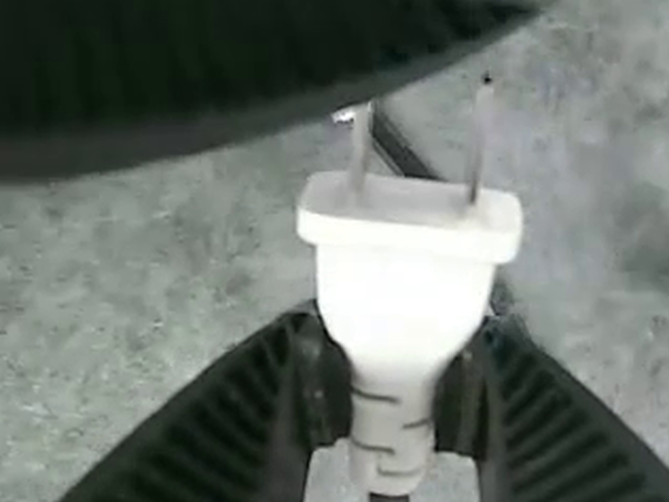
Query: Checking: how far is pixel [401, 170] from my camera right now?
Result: 215mm.
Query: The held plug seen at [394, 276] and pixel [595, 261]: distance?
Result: 113mm.
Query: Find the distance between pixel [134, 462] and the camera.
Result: 102mm.
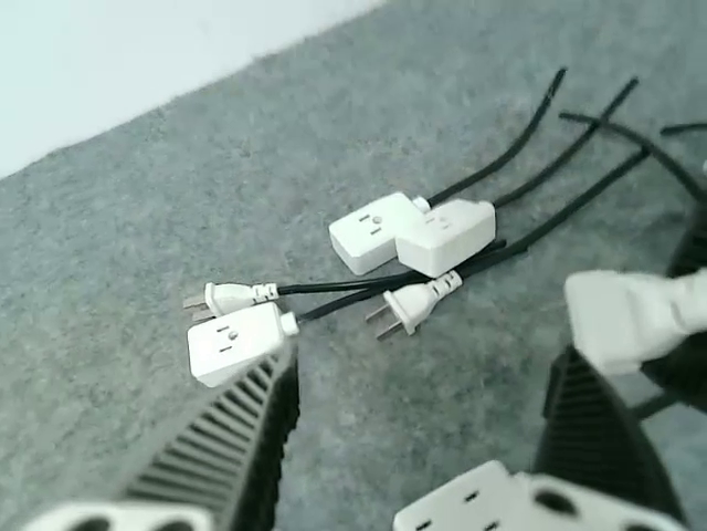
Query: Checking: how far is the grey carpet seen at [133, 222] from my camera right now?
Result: 339mm.
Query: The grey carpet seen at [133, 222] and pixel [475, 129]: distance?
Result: 235mm.
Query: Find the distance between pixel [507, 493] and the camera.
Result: 187mm.
